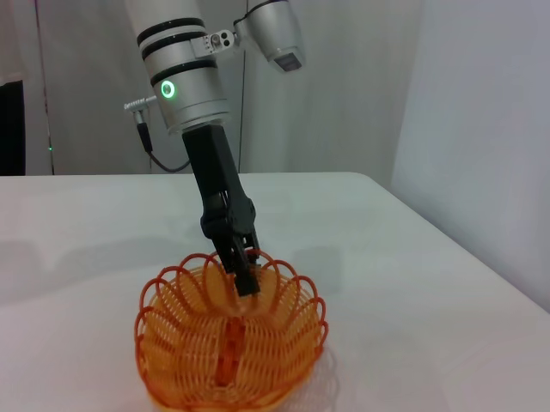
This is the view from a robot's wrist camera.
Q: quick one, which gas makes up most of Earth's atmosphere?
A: Nitrogen makes up most of Earth's atmosphere, at about 78 percent.
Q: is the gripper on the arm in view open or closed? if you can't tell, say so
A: I can't tell for sure, since the black gripper is seen from an angle where the gap between its fingers isn't clear.
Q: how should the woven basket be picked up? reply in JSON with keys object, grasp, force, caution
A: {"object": "woven basket", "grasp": "pinch the rim from above", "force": "gentle", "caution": "keep it level and avoid bending the thin rim loops"}
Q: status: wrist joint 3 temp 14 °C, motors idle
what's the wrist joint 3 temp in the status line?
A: Wrist joint 3 is at 14 °C.
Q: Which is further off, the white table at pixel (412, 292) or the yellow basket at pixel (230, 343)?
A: the white table
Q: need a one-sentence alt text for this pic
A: A white and black robot arm reaches down to an orange woven basket on a white table.
